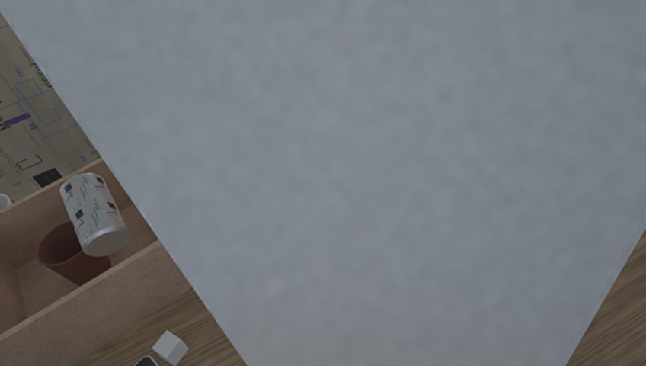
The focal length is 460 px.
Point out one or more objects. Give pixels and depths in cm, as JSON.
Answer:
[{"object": "cup", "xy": [64, 249], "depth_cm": 76.0}, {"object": "block", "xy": [170, 348], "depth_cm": 63.2}, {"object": "can", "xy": [94, 215], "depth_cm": 66.9}]

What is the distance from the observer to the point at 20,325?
1.925 feet

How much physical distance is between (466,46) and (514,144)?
6.4 cm

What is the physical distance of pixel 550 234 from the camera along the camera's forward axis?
0.923 ft

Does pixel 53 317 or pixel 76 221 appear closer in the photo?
pixel 53 317

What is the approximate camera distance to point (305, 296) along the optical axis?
1.289 feet

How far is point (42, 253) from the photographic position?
71.9cm

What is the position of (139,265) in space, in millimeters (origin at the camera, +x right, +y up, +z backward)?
(-258, -116, -642)

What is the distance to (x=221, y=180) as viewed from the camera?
0.964 ft

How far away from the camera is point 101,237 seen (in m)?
0.66

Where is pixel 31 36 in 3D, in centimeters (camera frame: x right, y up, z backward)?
(-14.9, 7.4, -23.3)

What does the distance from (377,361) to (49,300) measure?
580 millimetres

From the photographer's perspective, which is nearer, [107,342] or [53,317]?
[53,317]

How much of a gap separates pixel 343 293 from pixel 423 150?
0.17m

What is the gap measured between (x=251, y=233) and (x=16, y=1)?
0.637 feet

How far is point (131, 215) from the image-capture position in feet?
2.82

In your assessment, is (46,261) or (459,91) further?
(46,261)

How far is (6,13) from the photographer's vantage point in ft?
0.74
